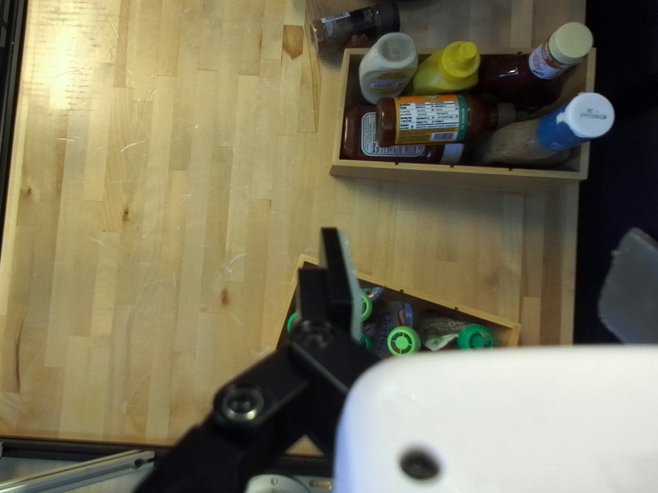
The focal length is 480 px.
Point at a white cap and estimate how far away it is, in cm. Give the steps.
Pixel: (588, 113)
Edge pixels: (571, 101), (608, 131)
Size in pixels = √((608 − 571)² + (131 − 101)²) = 48 px
Actual size ≈ 4.4 cm
Depth = focal length × actual size ÷ size in pixels = 480 × 4.4 ÷ 48 = 44.0 cm
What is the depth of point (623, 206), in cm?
78.2
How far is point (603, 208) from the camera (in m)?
0.829
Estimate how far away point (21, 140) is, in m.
0.649
